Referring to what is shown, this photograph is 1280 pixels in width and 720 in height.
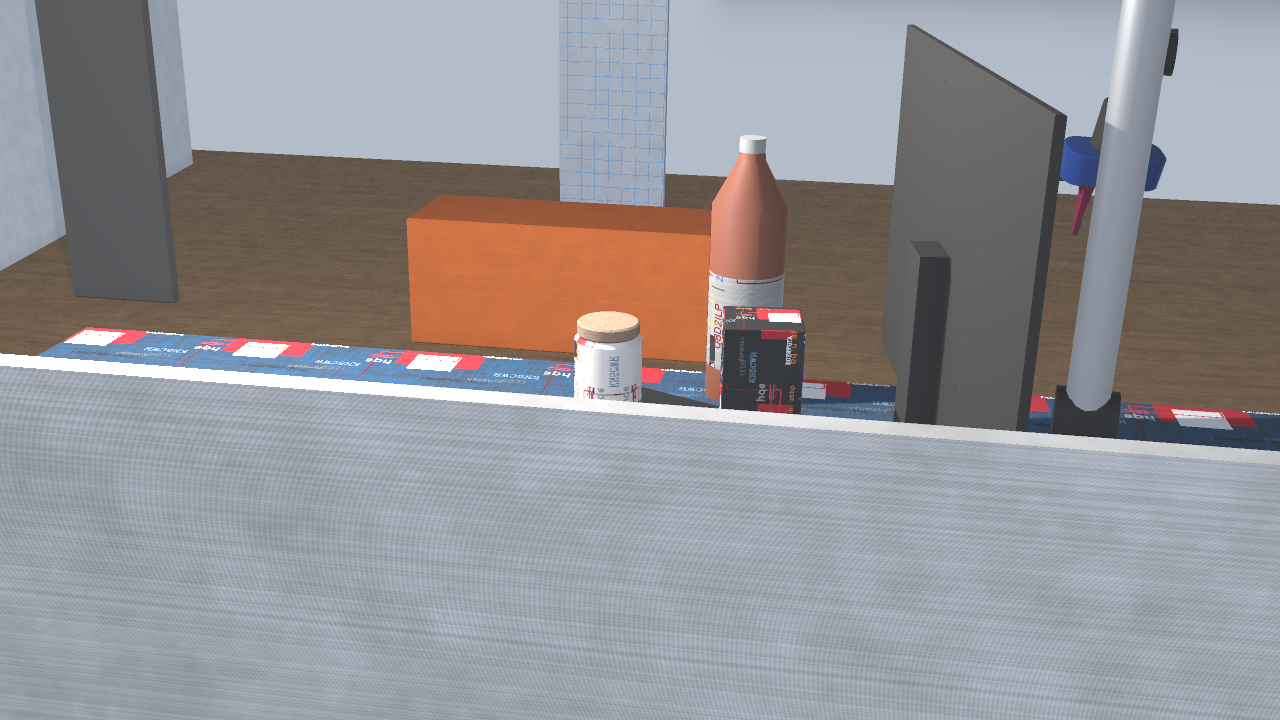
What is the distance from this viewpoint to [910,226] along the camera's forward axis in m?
1.338

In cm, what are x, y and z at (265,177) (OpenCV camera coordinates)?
(-160.4, -78.2, 565.1)

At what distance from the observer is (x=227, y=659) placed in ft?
2.914

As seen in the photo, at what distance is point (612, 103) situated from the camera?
13.990 feet

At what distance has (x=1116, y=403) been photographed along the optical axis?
4.182ft

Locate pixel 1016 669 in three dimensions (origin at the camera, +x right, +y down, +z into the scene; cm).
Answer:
(22.7, 18.7, 79.6)

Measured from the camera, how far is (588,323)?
1414 millimetres

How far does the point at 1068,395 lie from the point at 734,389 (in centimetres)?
33.6

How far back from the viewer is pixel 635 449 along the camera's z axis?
0.787m

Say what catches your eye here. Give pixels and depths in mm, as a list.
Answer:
- monitor [975,238]: 1057 mm

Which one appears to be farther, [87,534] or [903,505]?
[87,534]

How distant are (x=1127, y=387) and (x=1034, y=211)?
2.756 metres

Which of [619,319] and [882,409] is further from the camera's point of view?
[882,409]

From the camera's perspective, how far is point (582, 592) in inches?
32.53

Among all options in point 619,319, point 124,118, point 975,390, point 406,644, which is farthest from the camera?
point 124,118

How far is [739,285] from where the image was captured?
4.971ft

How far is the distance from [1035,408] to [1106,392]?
30.5 cm

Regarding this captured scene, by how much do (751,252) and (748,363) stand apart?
30.9 cm
